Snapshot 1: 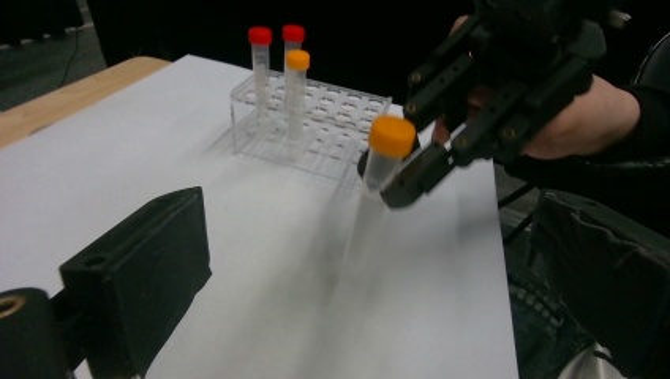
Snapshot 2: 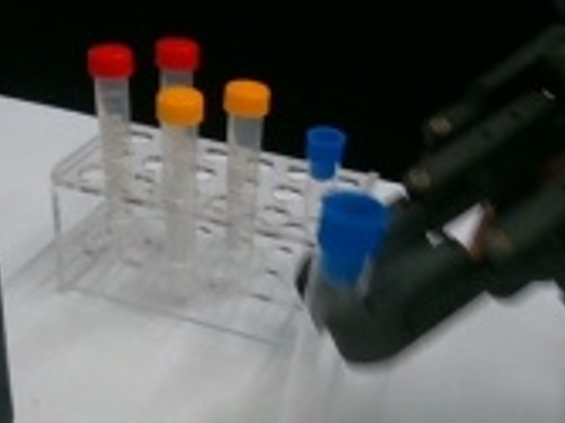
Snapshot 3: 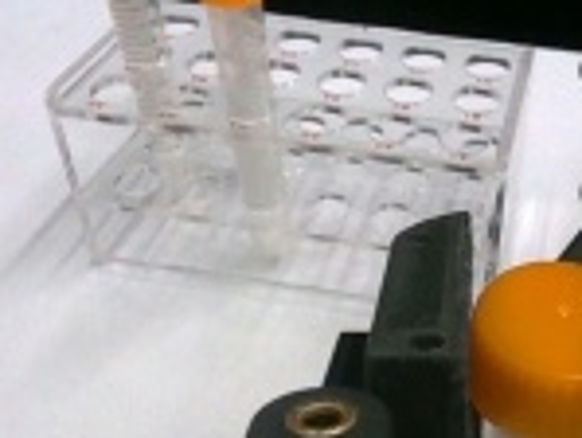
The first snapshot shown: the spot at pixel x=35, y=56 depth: 70.9 in.
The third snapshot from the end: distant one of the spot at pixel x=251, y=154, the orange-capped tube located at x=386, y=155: The spot at pixel x=251, y=154.
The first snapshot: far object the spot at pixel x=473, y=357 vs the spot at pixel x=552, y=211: The spot at pixel x=473, y=357.
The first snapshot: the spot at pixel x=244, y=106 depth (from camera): 14.5 in.
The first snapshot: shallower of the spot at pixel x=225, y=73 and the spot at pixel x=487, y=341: The spot at pixel x=487, y=341.
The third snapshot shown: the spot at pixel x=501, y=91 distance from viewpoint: 11.5 in.
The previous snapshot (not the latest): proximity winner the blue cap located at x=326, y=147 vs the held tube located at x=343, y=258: The held tube.
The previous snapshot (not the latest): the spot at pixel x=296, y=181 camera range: 15.4 in.
